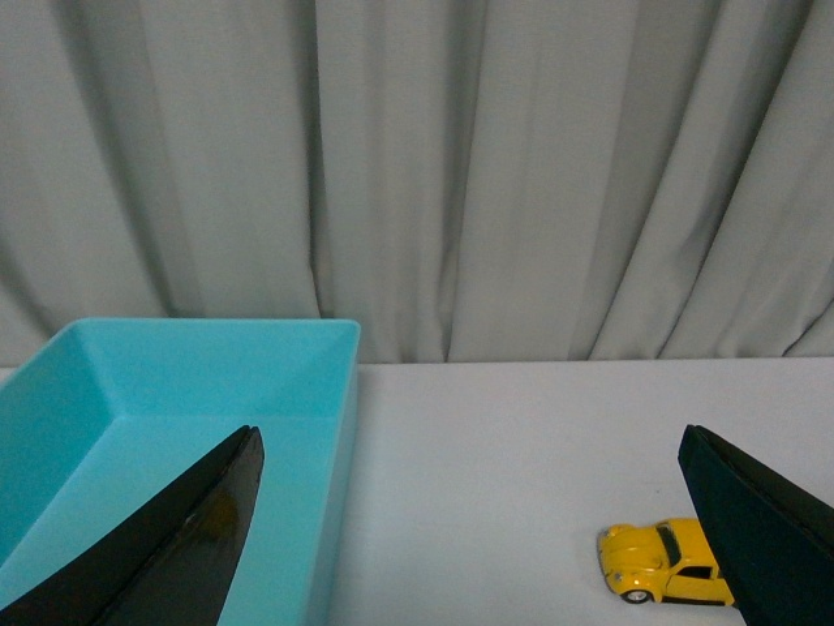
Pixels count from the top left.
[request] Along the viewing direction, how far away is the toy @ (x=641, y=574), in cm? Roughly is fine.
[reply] It's roughly 32 cm from the lens.
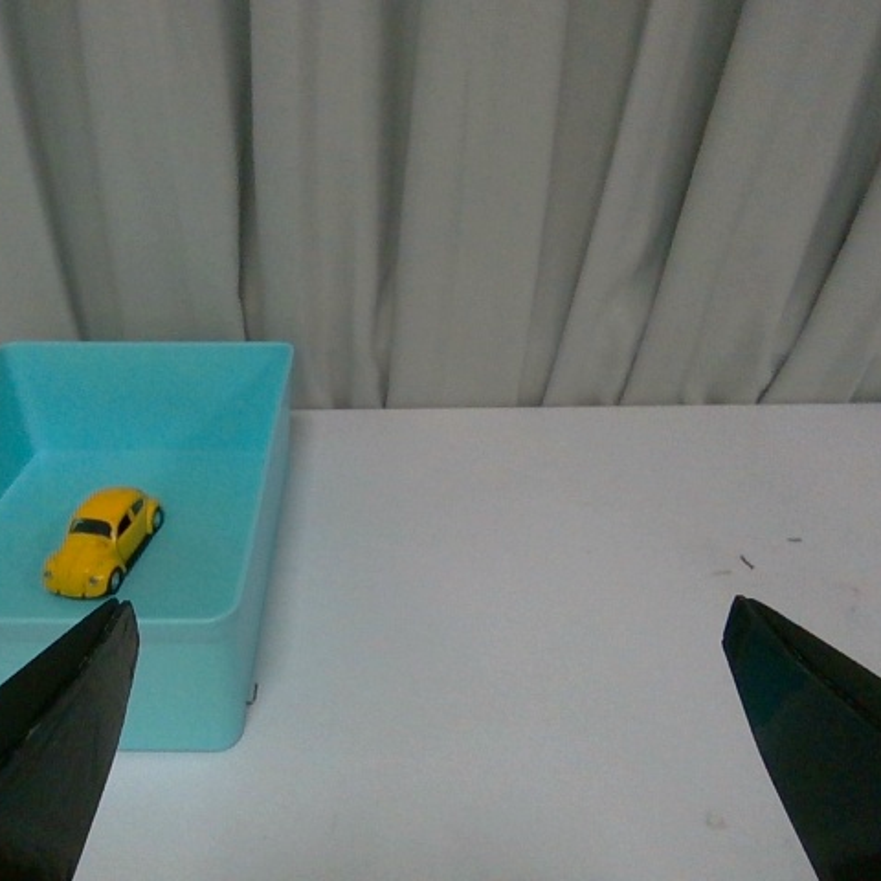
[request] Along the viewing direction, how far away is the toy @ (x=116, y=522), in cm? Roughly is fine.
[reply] It's roughly 46 cm from the lens.
